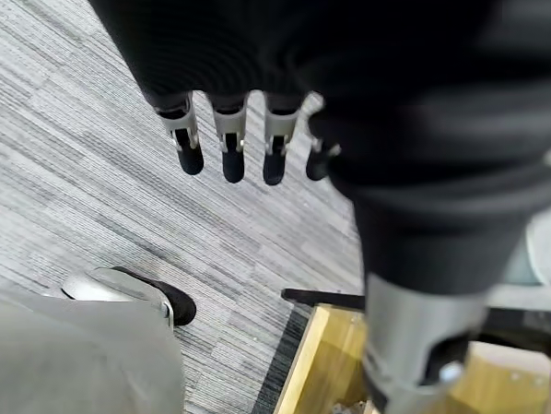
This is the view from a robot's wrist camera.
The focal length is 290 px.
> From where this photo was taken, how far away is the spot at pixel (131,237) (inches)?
21.1
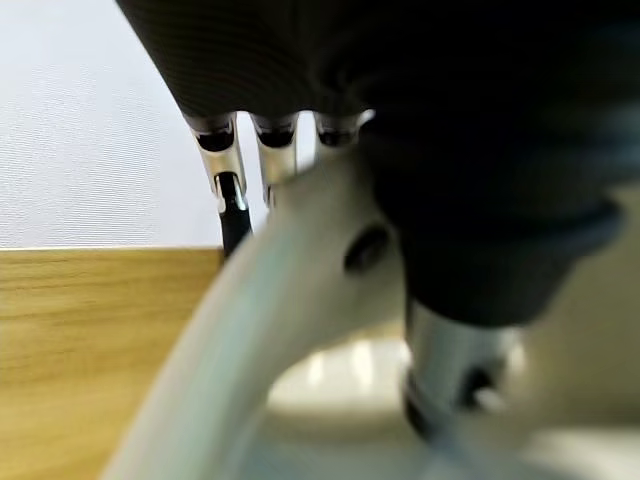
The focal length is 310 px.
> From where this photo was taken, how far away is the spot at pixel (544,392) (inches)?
2.9
